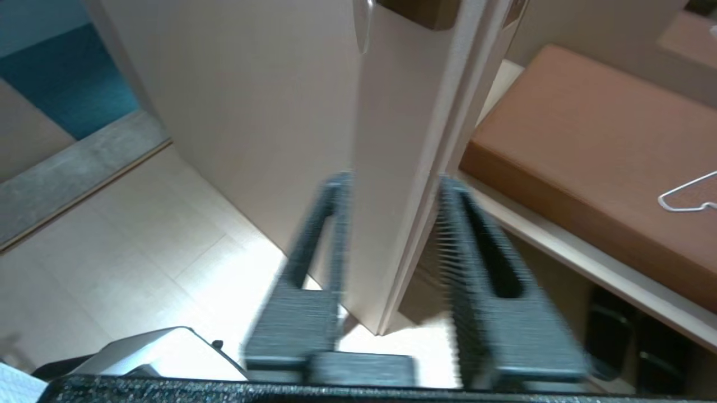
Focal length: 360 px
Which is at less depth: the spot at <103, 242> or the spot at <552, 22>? The spot at <552, 22>.
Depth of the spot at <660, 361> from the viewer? 0.87m.
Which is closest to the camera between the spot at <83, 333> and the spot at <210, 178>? The spot at <83, 333>.
